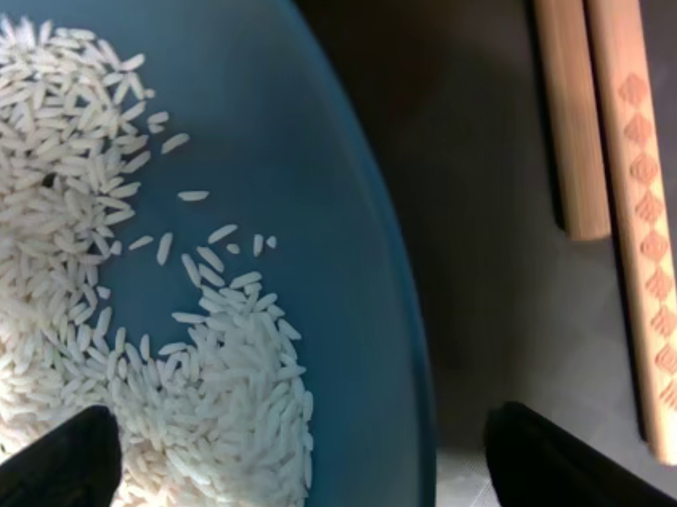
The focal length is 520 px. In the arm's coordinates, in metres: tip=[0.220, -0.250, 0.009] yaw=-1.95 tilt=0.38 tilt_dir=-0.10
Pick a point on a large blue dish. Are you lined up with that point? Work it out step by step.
Large blue dish: at (201, 13)
Where the gripper would land: (294, 427)
Offset right in the image ≈ -0.016 m
Offset up in the image ≈ 0.073 m
Image right, in the arm's axes = (cos(yaw), sin(yaw)) = (cos(-1.95), sin(-1.95)) = (-0.370, -0.929)
Image up, in the arm's axes = (-sin(yaw), cos(yaw)) = (0.929, -0.370)
Move = offset right * image right + offset up * image up = -0.016 * (-0.370, -0.929) + 0.073 * (0.929, -0.370) = (0.074, -0.012) m
Goal = tip + move = (0.220, -0.250) + (0.074, -0.012) = (0.294, -0.262) m
Length of the move = sqrt(0.074^2 + (-0.012)^2) = 0.075 m
Lined up (within 0.02 m)? 0.075 >= 0.02, so no
